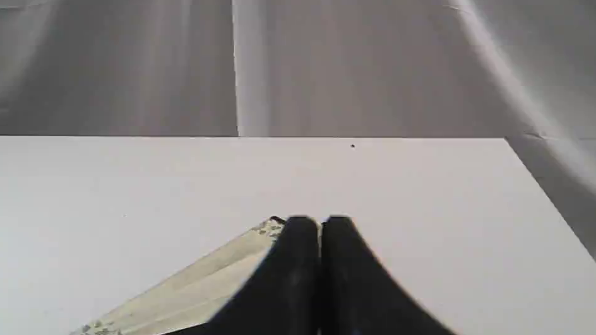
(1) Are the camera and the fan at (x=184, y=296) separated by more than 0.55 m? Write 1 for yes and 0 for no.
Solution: 0
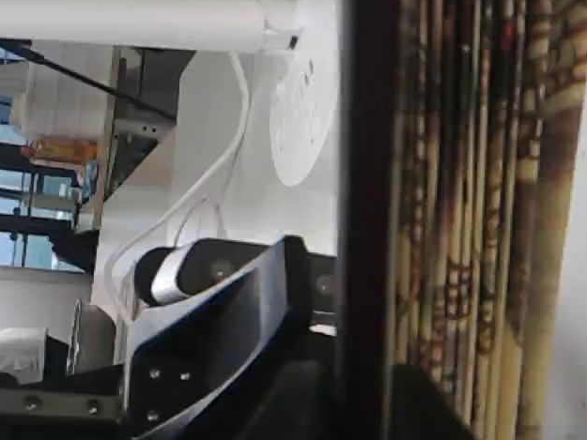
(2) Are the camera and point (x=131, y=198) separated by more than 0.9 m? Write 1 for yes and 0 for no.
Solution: 1
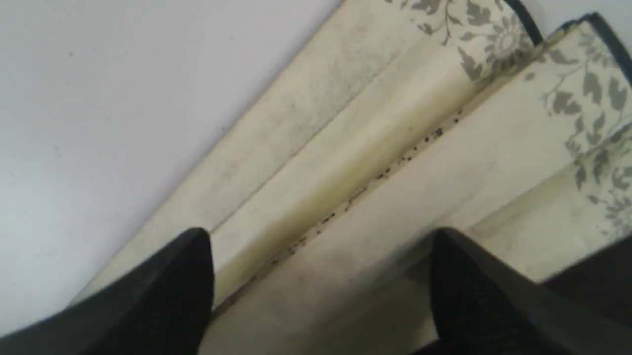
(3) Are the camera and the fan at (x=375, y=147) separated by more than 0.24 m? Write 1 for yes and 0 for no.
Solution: 0
